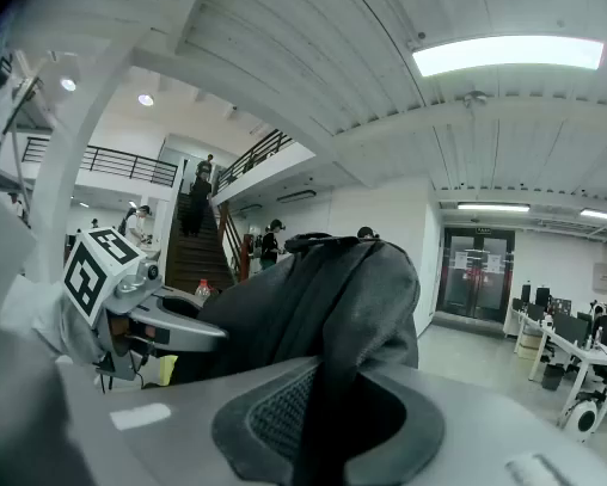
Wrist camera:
- point (482, 227) further from lens than point (399, 127)
Return a boolean.
- True
- farther from camera: point (466, 183) or point (448, 364)?
- Point (466, 183) sits farther back.
- Which is more close to camera, point (171, 238) or point (210, 257)?
- That would be point (171, 238).
- camera to point (447, 311) distance pls
(Unit: m)
- It's roughly 3.5 m from the lens.
